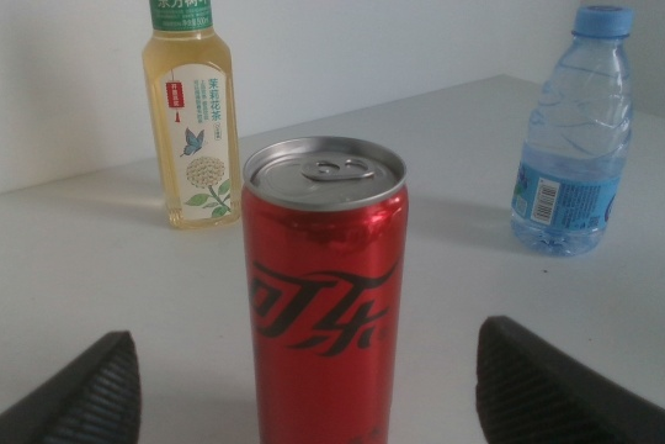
Verify: TCP axis passes within 2.8 cm of the can. Reply YES or NO.

YES

The can: still ahead of the fingertips after they advance 9.7 cm in the direction they face? Reply YES or NO.

NO

